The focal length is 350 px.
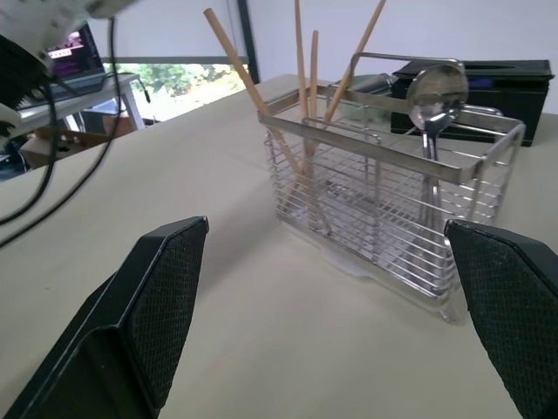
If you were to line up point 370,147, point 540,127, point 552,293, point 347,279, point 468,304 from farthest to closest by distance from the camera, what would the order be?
point 540,127
point 347,279
point 370,147
point 468,304
point 552,293

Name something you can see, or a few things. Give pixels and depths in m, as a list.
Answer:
- metal spoon (432, 113): 0.264 m

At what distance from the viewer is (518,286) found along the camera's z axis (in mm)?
71

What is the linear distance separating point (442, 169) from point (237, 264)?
223 millimetres

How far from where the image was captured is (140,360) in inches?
2.40

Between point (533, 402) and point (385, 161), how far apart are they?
0.180m

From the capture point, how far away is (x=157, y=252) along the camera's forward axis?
0.236 feet

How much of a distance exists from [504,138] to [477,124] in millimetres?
31

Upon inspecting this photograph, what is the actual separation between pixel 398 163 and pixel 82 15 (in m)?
0.263

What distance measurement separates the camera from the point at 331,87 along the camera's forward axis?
13.64 inches

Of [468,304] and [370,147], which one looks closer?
[468,304]

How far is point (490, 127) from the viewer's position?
0.253 metres

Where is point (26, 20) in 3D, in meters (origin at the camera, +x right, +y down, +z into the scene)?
(-0.177, -0.135, 0.244)

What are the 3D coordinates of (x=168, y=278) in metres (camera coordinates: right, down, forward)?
(-0.022, 0.015, 0.073)

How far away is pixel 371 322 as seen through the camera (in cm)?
27.9

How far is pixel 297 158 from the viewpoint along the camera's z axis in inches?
12.91

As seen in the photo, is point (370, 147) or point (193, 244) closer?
point (193, 244)

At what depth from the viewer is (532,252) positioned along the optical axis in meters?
0.071
